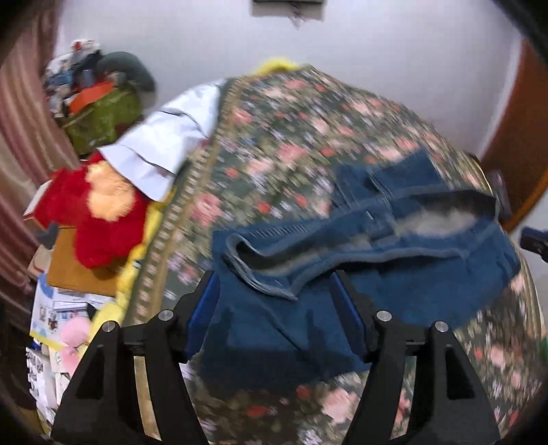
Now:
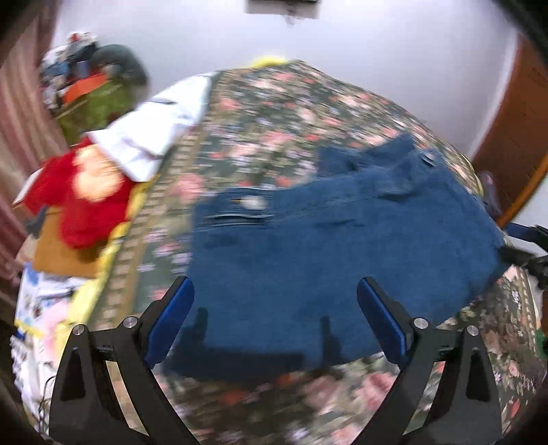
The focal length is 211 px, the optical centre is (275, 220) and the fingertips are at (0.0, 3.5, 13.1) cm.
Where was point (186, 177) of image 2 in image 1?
[202, 197]
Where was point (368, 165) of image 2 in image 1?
[384, 185]
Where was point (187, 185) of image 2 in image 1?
[204, 206]
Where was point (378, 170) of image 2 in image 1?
[395, 191]
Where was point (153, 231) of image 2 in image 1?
[173, 257]
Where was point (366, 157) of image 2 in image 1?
[383, 176]
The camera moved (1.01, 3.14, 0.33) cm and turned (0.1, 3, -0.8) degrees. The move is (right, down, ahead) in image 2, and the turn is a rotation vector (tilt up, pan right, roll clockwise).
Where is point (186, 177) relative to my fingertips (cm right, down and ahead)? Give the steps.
Match in image 1: (202, 197)
Lens distortion: too large to triangulate
Depth by eye ~ 30.1 cm
Right of the camera ~ -13.6 cm
Down from the camera ~ -6.6 cm
Offset = (right, down, depth) - fingertips = (-13.6, -6.6, 30.1) - (0.0, 3.5, 13.1) = (-13.6, -10.1, 17.0) cm
Would the fingertips close on that exact spot? no
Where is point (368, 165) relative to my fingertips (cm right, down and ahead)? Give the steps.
Match in image 1: (384, 185)
Lens distortion: too large to triangulate
Depth by eye ~ 29.5 cm
Right of the camera ~ 14.3 cm
Down from the camera ~ -8.5 cm
Offset = (right, down, depth) - fingertips = (14.3, -8.5, 29.5) - (0.0, 3.5, 13.1) = (14.3, -12.0, 16.4) cm
Would the fingertips close on that exact spot? no
